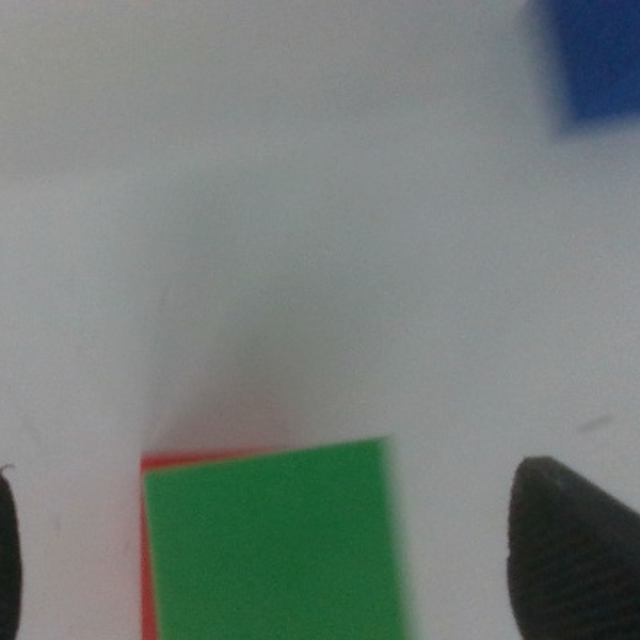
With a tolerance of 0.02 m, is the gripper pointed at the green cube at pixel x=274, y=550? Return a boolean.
False
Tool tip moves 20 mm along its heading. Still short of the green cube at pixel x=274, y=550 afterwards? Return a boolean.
True
